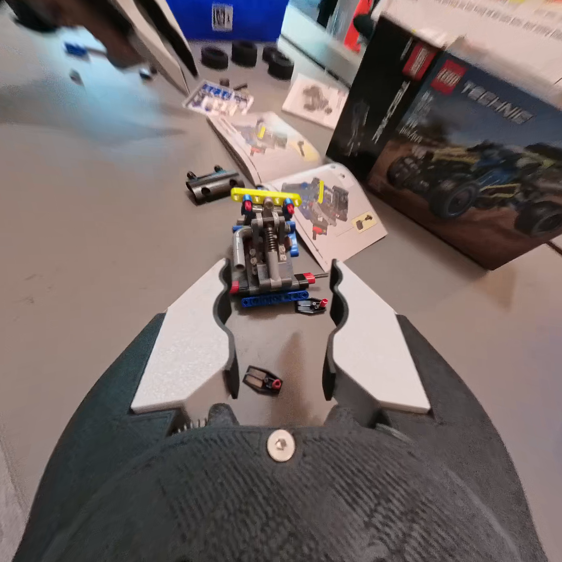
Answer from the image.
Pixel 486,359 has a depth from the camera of 226 mm.
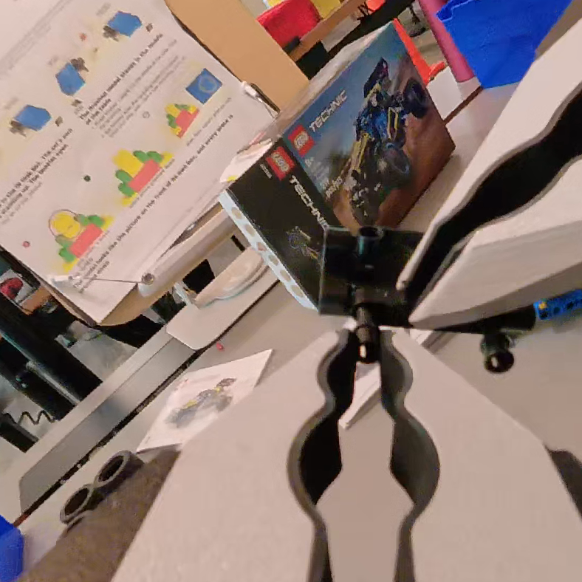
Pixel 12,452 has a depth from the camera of 3101 mm.
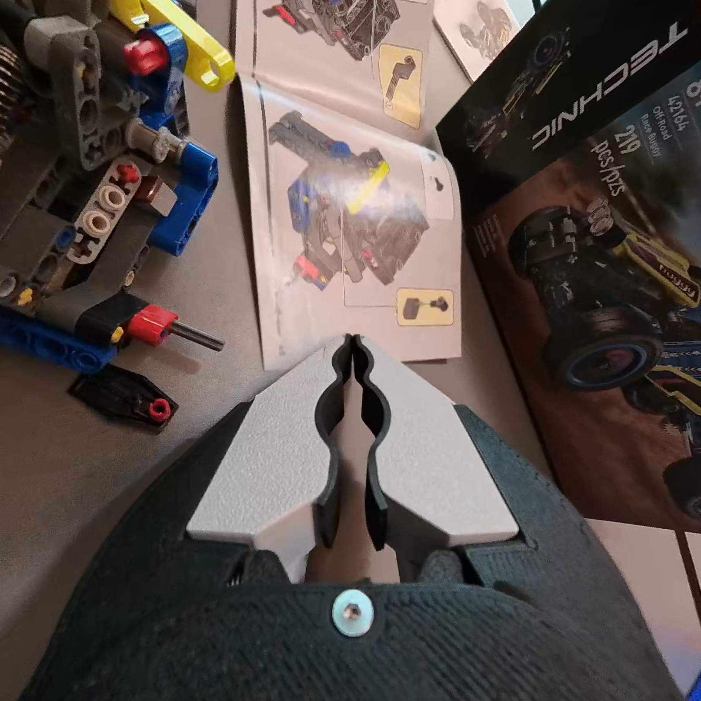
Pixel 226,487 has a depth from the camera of 71 mm.
